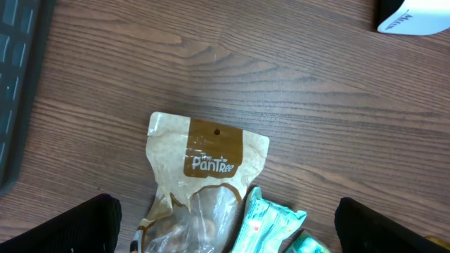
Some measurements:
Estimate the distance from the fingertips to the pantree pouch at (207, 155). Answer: 160 mm.
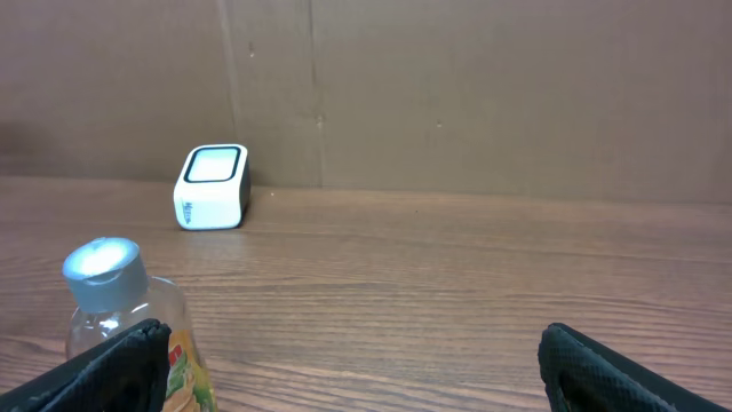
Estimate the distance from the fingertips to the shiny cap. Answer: 144 mm.
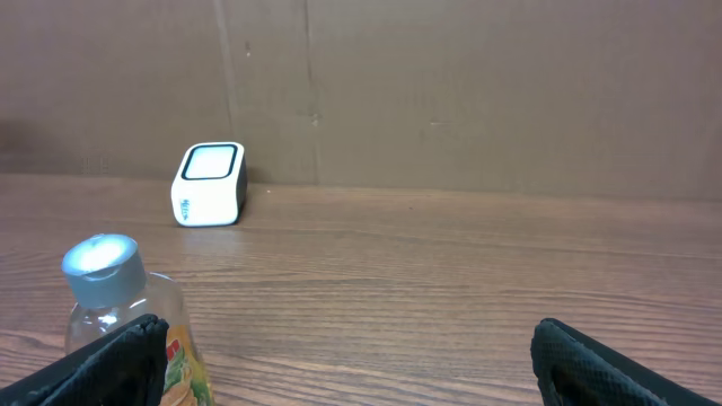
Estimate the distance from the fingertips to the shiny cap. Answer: 144 mm.
